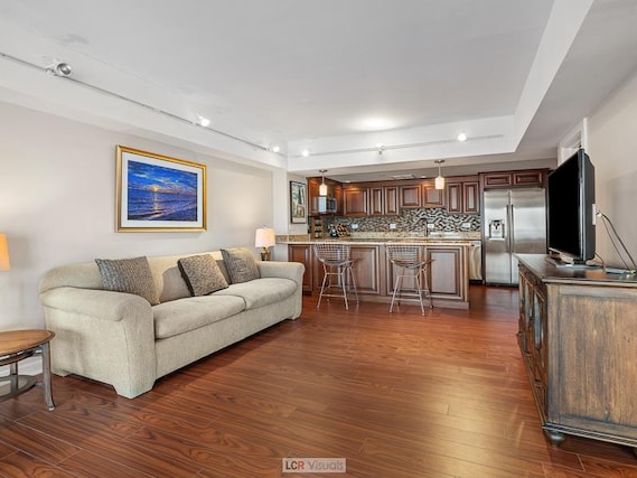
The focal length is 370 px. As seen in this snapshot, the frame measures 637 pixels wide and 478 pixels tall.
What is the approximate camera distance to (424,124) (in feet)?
16.2

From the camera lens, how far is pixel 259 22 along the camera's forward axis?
246cm

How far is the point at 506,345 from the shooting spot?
3.41 meters

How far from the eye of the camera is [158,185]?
12.8ft

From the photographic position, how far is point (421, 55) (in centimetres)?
295

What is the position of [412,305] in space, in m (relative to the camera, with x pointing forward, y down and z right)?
(5.18, 0.93, 1.32)

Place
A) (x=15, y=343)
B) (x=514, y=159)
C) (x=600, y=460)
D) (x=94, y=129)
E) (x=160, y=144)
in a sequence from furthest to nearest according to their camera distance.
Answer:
(x=514, y=159), (x=160, y=144), (x=94, y=129), (x=15, y=343), (x=600, y=460)

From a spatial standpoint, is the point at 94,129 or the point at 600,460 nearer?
the point at 600,460

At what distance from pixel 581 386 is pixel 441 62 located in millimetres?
2550

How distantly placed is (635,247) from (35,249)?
14.0ft

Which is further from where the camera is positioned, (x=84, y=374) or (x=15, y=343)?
(x=84, y=374)

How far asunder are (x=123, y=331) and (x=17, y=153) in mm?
1622

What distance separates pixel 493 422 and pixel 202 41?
10.4 ft

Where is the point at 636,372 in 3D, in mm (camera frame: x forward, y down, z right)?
(1730, 623, 1485)

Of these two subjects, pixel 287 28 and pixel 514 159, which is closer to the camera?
pixel 287 28

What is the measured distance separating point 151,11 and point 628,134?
317 cm

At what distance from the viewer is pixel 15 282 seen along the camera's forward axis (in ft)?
8.94

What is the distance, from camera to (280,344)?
3524 millimetres

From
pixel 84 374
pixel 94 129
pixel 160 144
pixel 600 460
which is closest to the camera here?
pixel 600 460

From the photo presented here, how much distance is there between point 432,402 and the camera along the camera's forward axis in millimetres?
2334

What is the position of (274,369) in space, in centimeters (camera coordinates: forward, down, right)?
(289, 104, -35)

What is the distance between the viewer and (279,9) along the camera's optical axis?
91.1 inches

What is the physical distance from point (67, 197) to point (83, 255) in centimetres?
52
